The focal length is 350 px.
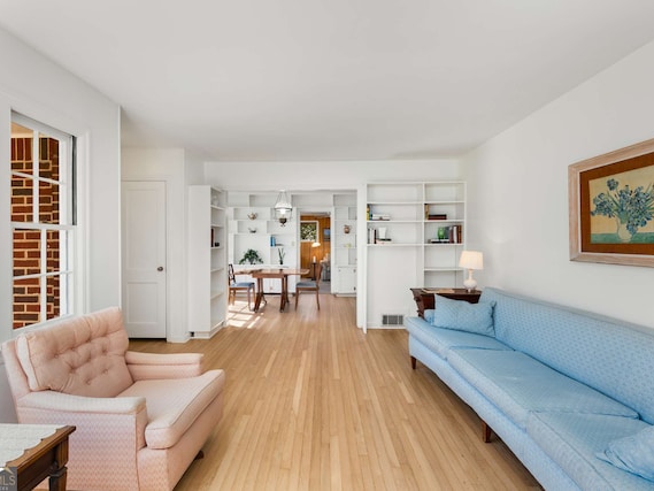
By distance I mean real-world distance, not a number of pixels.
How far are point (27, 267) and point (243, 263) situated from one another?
22.3ft

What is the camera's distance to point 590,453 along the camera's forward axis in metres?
1.53

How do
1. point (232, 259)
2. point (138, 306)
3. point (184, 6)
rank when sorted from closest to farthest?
point (184, 6), point (138, 306), point (232, 259)

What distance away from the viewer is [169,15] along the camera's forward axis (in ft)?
6.18

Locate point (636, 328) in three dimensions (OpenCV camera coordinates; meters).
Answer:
(1.84, 0.49, 2.19)

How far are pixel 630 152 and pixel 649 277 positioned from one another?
2.65 feet

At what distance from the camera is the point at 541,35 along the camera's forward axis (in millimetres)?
2156

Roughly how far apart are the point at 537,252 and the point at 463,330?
1014 mm

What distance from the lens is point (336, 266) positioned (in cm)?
898

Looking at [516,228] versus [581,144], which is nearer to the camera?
[581,144]

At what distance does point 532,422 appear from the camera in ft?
6.04

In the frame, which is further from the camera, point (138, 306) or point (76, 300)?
point (138, 306)

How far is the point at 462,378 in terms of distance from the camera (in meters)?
2.70

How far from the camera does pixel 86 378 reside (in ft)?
6.44

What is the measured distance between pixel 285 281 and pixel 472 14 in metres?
5.65

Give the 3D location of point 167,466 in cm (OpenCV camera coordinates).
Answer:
(-77, 106, 167)

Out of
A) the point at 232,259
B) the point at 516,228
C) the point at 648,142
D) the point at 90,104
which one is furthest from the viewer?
the point at 232,259

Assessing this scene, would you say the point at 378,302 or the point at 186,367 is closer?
the point at 186,367

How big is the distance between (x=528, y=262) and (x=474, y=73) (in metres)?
1.94

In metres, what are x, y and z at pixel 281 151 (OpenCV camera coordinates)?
(-0.64, -1.29, 4.80)

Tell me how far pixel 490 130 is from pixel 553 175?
3.54 ft

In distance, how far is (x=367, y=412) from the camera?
9.21ft

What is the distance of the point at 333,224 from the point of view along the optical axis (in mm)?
8962
